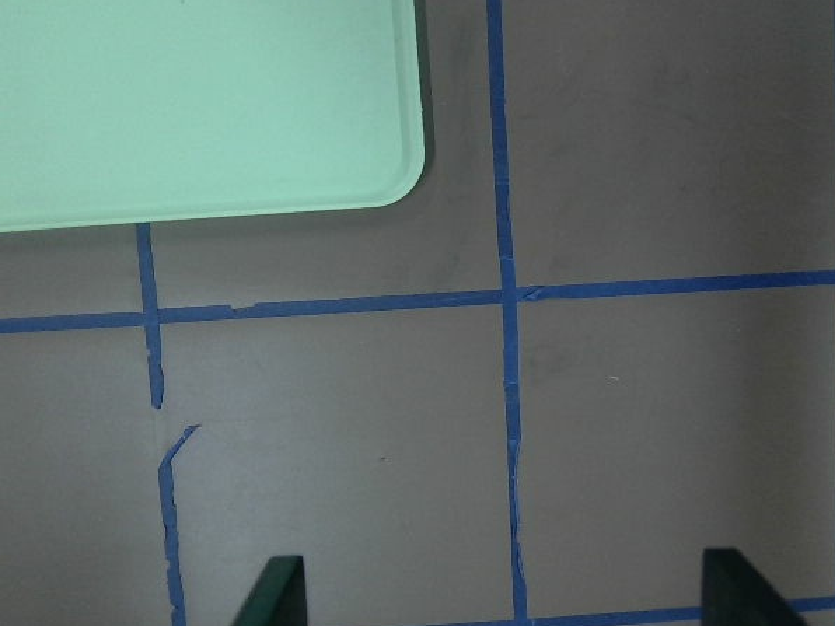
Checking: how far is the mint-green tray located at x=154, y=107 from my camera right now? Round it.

43 centimeters

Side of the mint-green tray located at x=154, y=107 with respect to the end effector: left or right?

Left

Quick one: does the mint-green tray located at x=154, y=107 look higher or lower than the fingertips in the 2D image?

Higher

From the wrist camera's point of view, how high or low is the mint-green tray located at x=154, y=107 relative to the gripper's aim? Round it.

Up: 18 centimeters

